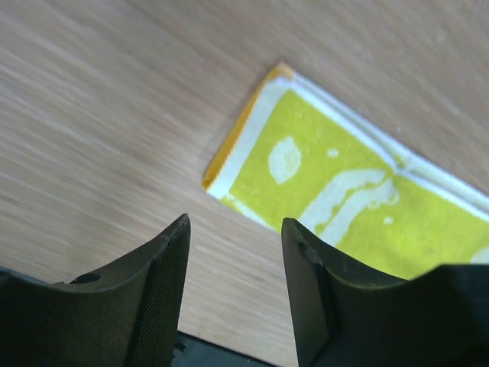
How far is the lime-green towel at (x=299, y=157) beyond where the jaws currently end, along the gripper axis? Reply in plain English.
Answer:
Only counting the approach direction, the lime-green towel at (x=299, y=157) is forward of the fingertip plane by 10.1 centimetres.
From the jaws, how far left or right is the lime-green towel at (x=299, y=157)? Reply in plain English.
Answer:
The horizontal offset in the image from the tool tip to the lime-green towel at (x=299, y=157) is 5.1 centimetres right.
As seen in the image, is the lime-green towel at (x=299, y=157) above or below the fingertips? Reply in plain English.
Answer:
The lime-green towel at (x=299, y=157) appears above the fingertips in the image.
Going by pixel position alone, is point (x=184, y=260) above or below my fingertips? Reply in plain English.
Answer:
In the picture, point (x=184, y=260) is below the fingertips.
